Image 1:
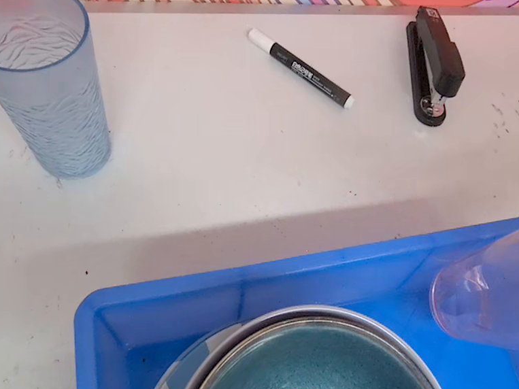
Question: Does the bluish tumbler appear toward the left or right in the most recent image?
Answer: left

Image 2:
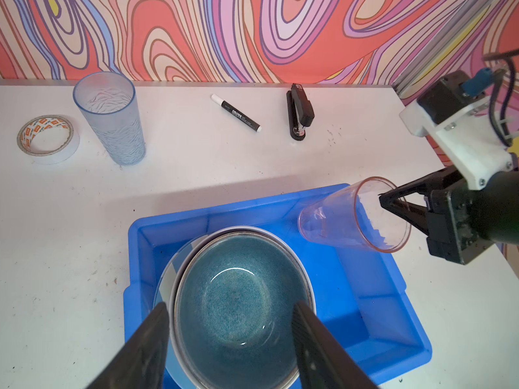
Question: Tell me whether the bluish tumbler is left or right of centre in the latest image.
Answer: left

